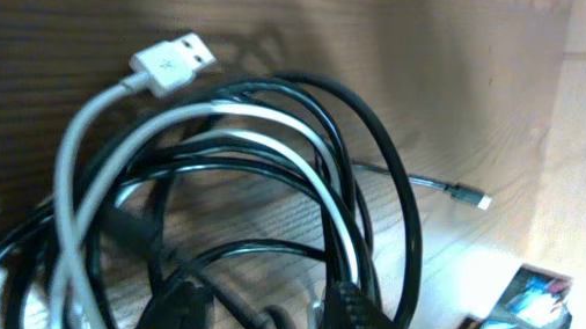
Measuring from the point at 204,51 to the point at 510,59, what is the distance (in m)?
0.43

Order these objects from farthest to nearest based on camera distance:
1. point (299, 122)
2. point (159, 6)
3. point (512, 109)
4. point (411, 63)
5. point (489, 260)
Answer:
point (489, 260) > point (512, 109) > point (411, 63) > point (299, 122) > point (159, 6)

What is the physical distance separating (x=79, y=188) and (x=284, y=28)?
107mm

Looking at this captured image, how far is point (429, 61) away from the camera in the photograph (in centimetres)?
28.4

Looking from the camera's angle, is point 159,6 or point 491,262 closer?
point 159,6

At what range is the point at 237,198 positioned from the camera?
16.1 centimetres

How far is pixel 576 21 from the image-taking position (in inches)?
26.60

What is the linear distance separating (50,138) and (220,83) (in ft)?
0.19

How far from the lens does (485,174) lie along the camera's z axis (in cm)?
45.9

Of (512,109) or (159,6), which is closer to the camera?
(159,6)

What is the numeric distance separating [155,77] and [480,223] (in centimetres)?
46.8

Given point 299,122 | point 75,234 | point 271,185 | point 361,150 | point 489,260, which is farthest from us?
point 489,260

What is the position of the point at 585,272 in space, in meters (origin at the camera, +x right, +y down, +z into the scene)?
(0.564, 0.210, 0.755)

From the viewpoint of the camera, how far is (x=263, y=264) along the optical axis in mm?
181

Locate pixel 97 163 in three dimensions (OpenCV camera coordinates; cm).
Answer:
(-5.7, 0.0, 10.6)

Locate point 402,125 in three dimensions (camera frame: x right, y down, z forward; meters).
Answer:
(0.076, -0.027, 0.269)

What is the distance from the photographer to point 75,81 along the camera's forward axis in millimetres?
104

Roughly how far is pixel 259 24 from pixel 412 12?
14.0cm

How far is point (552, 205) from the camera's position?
2.496ft

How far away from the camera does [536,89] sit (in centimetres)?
58.8

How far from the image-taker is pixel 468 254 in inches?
18.26

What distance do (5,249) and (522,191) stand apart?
722 millimetres
